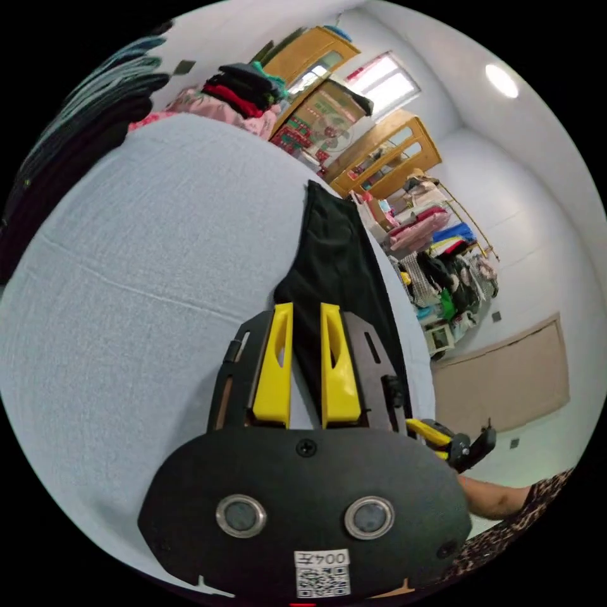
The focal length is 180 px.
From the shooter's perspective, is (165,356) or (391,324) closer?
(165,356)

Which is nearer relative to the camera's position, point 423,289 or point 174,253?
point 174,253

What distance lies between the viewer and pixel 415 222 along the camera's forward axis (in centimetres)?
174.9

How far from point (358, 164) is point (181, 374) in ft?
11.785

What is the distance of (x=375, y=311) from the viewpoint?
412mm

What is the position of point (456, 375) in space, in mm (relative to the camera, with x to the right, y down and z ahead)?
(1716, 758, 1527)

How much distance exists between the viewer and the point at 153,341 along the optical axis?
126mm

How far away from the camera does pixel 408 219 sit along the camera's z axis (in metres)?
1.778

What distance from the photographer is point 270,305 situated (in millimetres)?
235

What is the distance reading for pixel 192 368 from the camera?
0.144 meters

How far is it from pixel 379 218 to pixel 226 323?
233.1cm

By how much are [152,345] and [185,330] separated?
37mm

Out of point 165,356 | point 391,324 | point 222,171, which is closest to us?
point 165,356

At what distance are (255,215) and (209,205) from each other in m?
0.082

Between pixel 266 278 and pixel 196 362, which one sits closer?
pixel 196 362

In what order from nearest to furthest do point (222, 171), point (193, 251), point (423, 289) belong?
point (193, 251), point (222, 171), point (423, 289)

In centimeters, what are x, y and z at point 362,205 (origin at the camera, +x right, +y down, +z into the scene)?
(79.5, -150.2, 223.7)

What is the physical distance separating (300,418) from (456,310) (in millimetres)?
1919

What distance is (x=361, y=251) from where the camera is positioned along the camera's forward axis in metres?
0.472

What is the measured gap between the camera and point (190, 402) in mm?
130

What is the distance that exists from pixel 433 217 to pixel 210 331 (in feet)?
7.645

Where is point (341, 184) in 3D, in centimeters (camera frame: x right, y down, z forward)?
(57.0, -206.4, 249.9)

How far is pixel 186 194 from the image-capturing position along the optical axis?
7.86 inches
